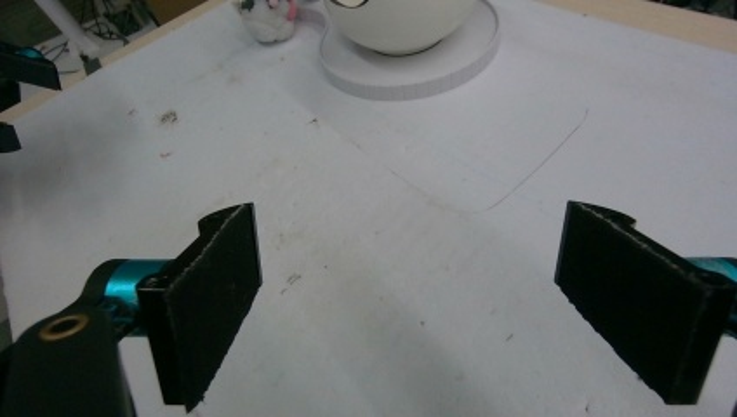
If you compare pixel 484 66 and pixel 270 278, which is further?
pixel 484 66

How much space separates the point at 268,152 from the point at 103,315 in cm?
25.6

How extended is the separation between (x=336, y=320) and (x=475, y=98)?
203 millimetres

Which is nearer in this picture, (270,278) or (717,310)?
(717,310)

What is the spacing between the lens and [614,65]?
0.293 metres

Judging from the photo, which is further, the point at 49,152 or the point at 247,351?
the point at 49,152

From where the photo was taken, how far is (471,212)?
0.239 metres

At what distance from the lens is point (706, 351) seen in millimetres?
66

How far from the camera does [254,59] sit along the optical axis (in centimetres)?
39.9

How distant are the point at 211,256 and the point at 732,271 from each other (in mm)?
102

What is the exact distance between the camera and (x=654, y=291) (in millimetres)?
71

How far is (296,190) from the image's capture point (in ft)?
0.902

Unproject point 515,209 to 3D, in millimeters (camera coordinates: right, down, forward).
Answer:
(92, 1, 234)

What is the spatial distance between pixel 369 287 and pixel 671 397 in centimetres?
16.1

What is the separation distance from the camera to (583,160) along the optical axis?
9.72 inches

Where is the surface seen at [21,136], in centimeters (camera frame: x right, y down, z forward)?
(-37.0, -7.7, 40.1)

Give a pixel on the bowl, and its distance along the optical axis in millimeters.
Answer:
(402,21), 277 millimeters

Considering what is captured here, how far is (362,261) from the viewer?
0.759 feet
